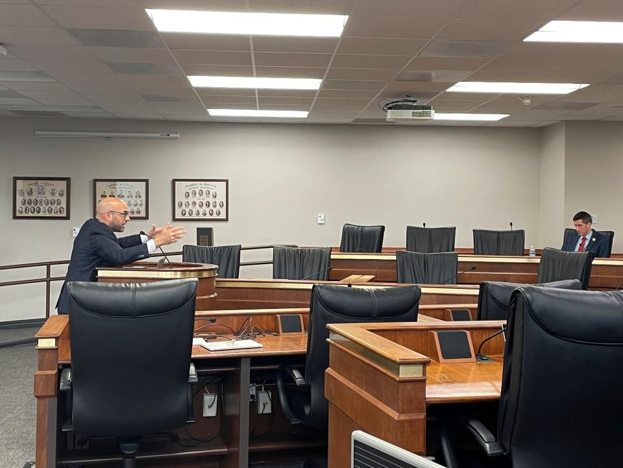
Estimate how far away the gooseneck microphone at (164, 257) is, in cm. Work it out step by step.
Edge pixels: (142, 231), (163, 264)
Physical size across the line of sight ≈ 26.4 cm
Size in pixels = √((163 − 142)² + (264 − 231)²) = 39 px
Focal length ≈ 630 px
Distance from the camera = focal length × physical size / size in pixels = 630 × 26.4 / 39 = 426.5 cm
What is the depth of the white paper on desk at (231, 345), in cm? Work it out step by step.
Edge pixels: (202, 347), (259, 342)
Physical size across the line of sight ≈ 29.3 cm
Size in pixels = √((259 − 202)² + (347 − 342)²) = 57 px
Distance from the camera = focal length × physical size / size in pixels = 630 × 29.3 / 57 = 323.8 cm
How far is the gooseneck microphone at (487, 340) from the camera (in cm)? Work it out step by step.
Edge pixels: (506, 325), (476, 357)
Physical size across the line of sight ≈ 19.5 cm
Size in pixels = √((506 − 476)² + (357 − 325)²) = 44 px
Distance from the camera = focal length × physical size / size in pixels = 630 × 19.5 / 44 = 279.2 cm
